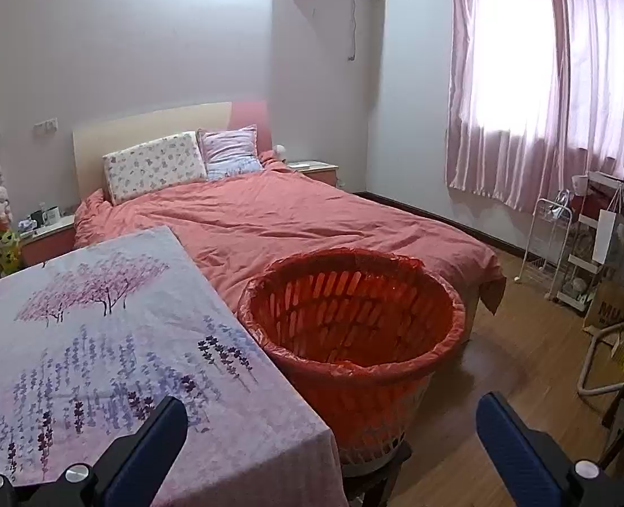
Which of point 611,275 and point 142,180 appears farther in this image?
point 142,180

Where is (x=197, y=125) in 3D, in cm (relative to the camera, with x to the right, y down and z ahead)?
(-82.2, -93.3, 229.7)

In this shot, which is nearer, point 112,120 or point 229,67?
point 112,120

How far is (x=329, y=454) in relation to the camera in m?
0.233

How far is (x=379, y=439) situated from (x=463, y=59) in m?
2.714

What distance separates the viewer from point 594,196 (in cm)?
138.5

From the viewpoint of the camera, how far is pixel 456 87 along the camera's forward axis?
7.489 ft

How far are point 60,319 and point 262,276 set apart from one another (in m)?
0.287

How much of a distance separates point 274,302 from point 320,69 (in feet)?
9.337

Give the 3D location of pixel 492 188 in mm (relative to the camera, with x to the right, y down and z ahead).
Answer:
(1305, -510, 2291)

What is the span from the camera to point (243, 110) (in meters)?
2.473

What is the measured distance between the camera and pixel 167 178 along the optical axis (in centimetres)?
208.6

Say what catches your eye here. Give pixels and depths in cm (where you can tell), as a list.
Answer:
- orange slatted basket (357, 326): 55.7 cm
- bed (312, 219): 149.4 cm
- pink-curtained window (555, 77)

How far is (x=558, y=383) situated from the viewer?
3.656 feet

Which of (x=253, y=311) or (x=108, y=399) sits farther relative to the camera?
(x=253, y=311)

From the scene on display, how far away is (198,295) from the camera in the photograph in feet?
1.337

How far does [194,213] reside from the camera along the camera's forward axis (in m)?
1.626

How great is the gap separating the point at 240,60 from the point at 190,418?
2735 millimetres
